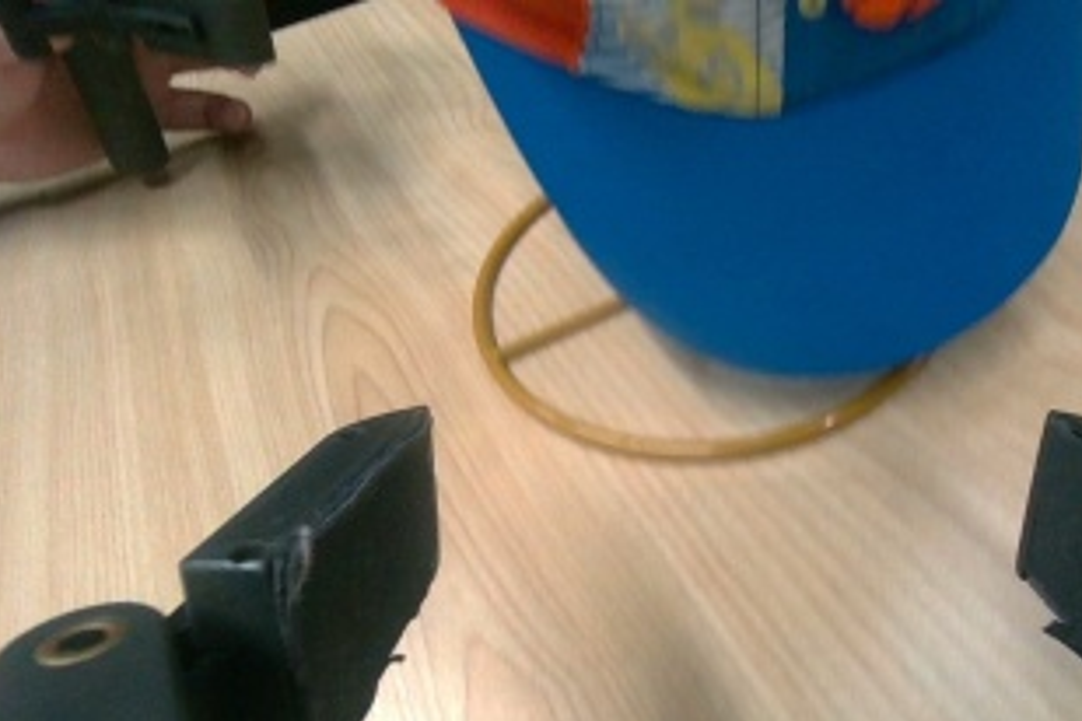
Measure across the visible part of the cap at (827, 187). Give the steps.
True size ≈ 13.2 cm
Opposite edges: (544, 187), (1076, 187)
Size in the image = 1076 - 544 = 532 px
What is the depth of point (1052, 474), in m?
0.089
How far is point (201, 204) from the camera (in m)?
0.334
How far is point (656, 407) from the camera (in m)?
0.226
